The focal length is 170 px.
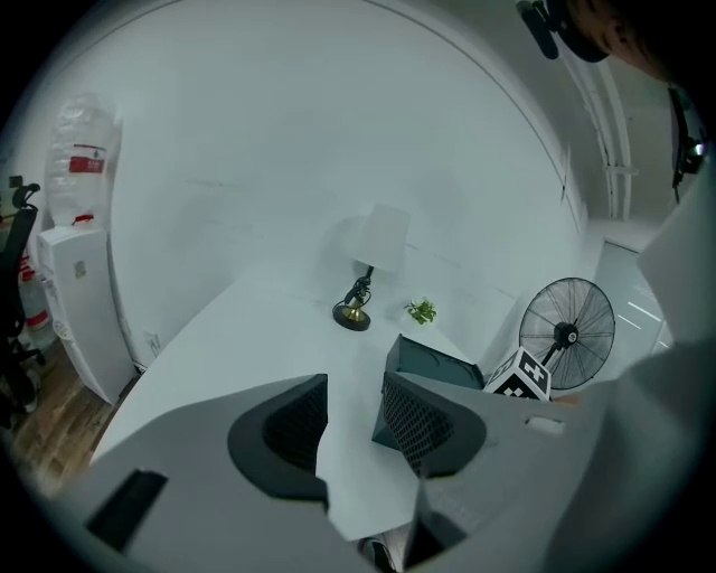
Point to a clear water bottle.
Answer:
(84,158)

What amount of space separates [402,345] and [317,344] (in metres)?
0.21

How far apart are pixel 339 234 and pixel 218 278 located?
45.4 cm

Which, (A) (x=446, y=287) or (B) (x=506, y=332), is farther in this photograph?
(B) (x=506, y=332)

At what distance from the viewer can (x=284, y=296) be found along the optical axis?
1.838ft

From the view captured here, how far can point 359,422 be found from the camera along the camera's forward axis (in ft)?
0.84

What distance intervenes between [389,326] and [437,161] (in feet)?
2.22

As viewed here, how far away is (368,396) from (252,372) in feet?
0.77

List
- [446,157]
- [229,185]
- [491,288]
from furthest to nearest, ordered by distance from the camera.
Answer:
[491,288]
[446,157]
[229,185]

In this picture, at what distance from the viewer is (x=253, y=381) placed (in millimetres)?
251

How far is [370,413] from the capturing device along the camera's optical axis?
280 millimetres

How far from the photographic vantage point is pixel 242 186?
0.42m

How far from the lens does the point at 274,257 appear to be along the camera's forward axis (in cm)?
52.2

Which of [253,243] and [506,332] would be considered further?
[506,332]

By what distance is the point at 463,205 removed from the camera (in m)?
0.62

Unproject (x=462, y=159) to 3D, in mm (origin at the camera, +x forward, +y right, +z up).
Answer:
(542, 429, 536)

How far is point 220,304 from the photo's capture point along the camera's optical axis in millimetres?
380

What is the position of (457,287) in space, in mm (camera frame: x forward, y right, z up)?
(750, 468, 1)
